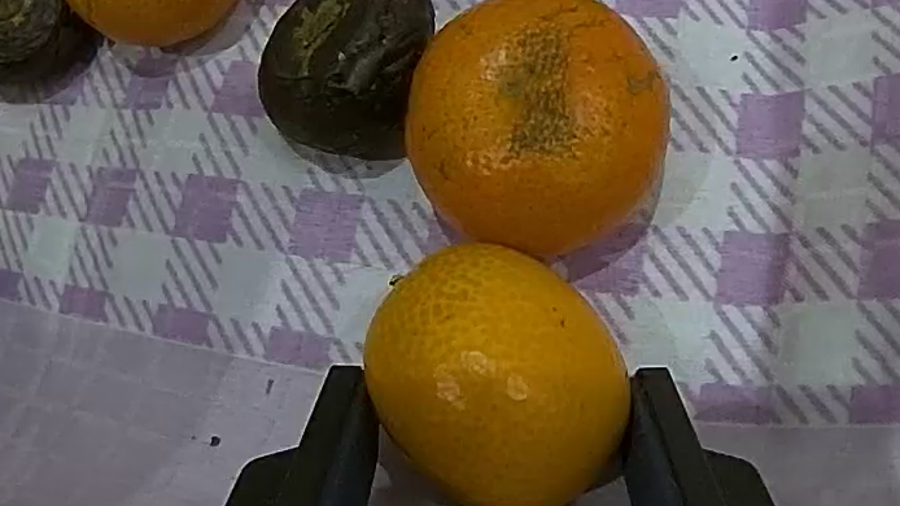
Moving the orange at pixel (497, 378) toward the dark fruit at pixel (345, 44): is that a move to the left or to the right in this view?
Left
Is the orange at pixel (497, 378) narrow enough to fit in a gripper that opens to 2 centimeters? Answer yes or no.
No
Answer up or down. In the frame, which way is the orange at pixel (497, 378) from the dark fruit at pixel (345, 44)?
Down
